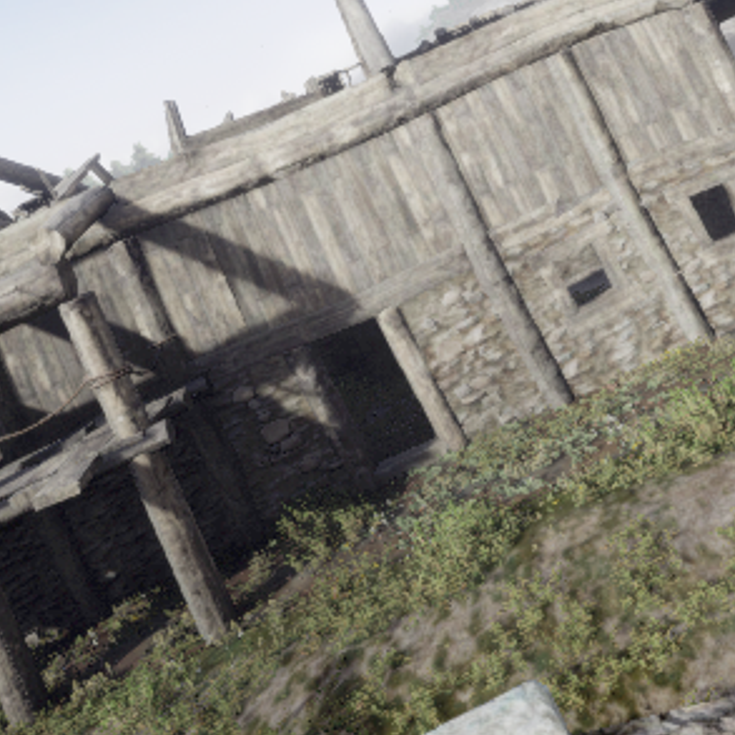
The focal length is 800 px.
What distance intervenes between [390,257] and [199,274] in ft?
9.20

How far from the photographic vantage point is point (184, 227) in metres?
12.5

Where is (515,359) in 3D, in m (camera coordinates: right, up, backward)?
(2.34, 0.15, -12.54)

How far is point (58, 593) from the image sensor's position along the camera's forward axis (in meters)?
13.6

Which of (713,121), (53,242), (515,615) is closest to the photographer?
(515,615)

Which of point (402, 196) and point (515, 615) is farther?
point (402, 196)

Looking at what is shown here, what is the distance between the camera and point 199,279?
12.6m

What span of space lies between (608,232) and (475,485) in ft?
14.2

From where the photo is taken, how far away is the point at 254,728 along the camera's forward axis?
29.0ft

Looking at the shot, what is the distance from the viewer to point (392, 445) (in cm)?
1430

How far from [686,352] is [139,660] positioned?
8484 millimetres

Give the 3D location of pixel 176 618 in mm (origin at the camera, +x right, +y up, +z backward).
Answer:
(-2319, -3105, -11921)

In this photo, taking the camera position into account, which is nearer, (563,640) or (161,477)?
(563,640)

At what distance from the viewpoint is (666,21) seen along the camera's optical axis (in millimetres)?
11366

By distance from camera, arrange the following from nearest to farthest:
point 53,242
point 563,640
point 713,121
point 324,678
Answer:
point 563,640, point 324,678, point 53,242, point 713,121

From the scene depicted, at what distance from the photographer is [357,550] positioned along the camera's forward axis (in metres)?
11.5

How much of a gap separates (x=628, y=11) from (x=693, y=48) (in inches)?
48.4

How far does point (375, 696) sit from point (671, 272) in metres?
7.40

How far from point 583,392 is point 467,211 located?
11.2 ft

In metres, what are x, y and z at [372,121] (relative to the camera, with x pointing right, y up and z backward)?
(0.07, 3.74, -11.92)

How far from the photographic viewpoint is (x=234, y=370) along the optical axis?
1277cm

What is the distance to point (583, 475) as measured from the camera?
1013cm

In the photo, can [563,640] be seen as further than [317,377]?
No
